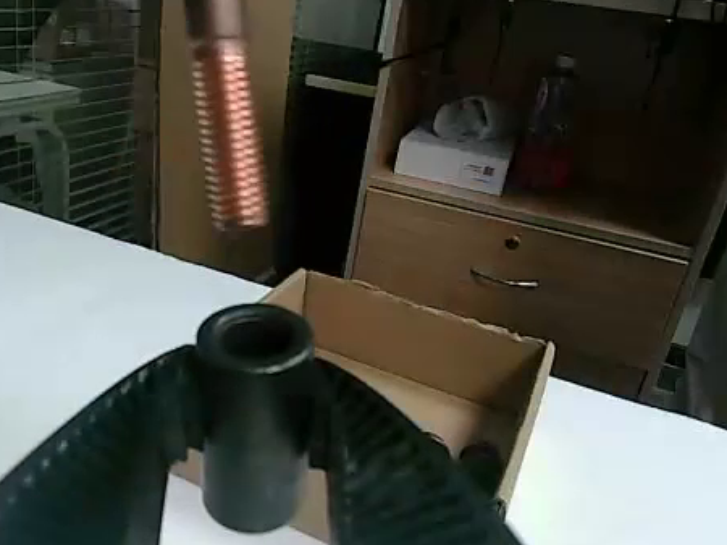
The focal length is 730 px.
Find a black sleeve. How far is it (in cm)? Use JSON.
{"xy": [254, 435], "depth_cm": 12.6}
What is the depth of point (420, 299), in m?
1.274
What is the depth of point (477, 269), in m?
1.210
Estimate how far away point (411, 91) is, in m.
1.320
